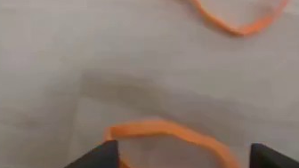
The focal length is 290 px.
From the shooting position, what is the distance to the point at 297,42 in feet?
0.44

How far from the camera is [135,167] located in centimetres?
12.6

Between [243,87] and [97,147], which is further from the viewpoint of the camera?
[243,87]

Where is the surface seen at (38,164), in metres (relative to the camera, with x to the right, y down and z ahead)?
(-0.047, 0.035, 0.122)

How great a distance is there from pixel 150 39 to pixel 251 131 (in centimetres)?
6.3

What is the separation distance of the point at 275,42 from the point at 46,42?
10.2cm

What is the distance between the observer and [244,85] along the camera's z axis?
0.13m

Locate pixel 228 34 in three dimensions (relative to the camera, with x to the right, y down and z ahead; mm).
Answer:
(36, -22, 130)

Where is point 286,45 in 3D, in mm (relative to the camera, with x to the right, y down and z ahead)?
(64, -18, 133)

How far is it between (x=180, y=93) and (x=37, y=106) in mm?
62

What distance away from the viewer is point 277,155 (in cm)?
9.1

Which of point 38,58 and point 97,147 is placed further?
point 38,58

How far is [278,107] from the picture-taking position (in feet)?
0.43

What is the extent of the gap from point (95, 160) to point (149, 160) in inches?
1.85

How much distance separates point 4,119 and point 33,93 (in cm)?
1.6

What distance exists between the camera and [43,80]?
4.82 inches

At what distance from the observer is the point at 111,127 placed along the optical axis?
125 millimetres

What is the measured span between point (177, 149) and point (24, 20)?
8.5 cm

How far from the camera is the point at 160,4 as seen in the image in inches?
5.00

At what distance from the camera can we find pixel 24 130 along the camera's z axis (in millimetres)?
122

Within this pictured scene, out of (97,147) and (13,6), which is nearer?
(97,147)
